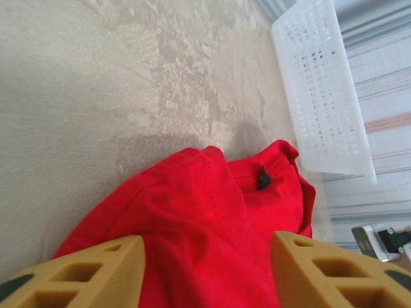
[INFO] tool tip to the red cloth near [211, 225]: 1.4 inches
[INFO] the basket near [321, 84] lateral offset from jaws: 7.3 inches right
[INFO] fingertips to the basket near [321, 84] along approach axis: 13.2 inches
